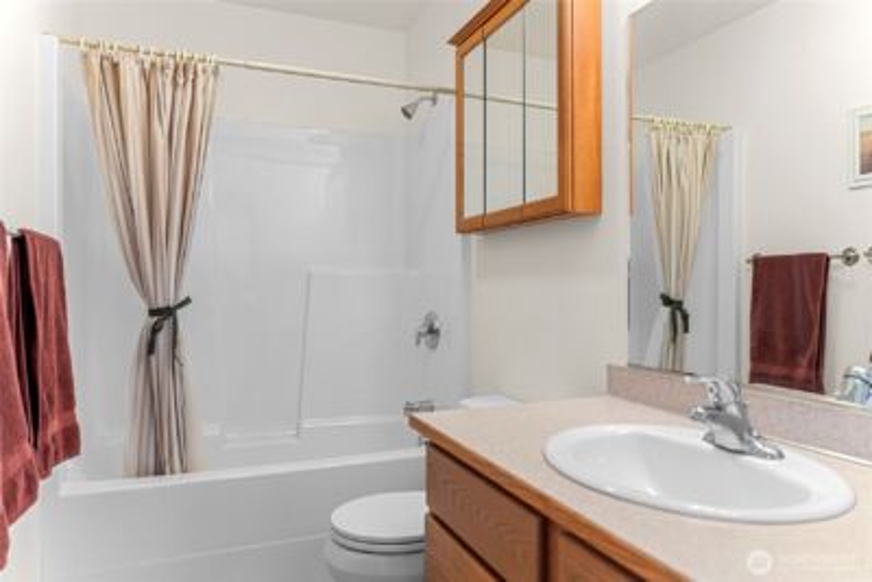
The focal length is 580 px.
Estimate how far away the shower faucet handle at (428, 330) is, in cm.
265.5
